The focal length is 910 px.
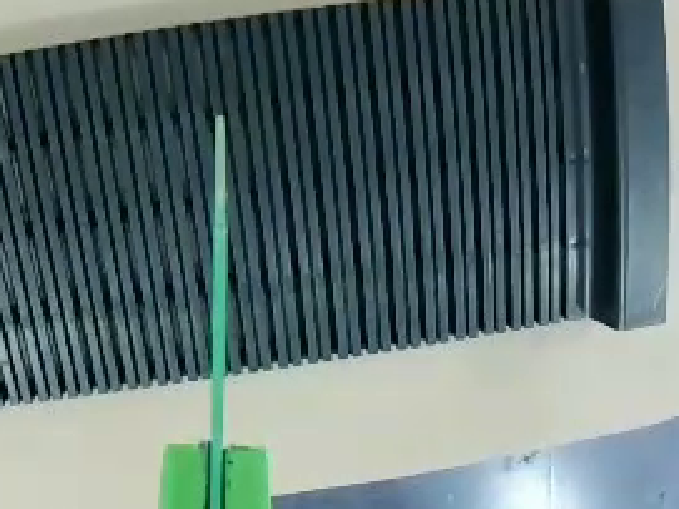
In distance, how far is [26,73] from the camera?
0.391 meters

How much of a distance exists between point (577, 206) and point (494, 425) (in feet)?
0.459

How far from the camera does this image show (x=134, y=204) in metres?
0.419

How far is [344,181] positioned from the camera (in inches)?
17.19

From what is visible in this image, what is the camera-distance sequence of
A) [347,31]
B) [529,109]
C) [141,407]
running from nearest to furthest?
[347,31]
[529,109]
[141,407]

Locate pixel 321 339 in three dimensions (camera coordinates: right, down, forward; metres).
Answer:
(-0.009, 0.044, 0.458)

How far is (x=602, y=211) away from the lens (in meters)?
0.452

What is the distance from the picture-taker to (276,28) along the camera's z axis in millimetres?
406

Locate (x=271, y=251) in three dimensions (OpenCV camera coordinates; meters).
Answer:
(-0.033, -0.001, 0.439)

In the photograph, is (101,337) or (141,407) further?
(141,407)

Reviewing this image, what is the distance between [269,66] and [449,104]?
0.090 m

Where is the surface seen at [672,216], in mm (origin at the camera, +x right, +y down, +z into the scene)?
(194, -21, 496)

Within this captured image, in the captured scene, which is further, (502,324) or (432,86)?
(502,324)

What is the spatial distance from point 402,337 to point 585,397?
136 mm

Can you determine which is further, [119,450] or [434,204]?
[119,450]

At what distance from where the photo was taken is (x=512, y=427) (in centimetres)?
51.9

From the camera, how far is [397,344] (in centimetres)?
46.8

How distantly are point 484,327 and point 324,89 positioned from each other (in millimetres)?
152

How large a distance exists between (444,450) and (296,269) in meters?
0.152

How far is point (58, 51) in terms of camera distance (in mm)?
392

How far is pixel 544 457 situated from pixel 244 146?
1.348m

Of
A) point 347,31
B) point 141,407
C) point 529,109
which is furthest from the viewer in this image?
point 141,407

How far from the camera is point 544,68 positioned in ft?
1.422
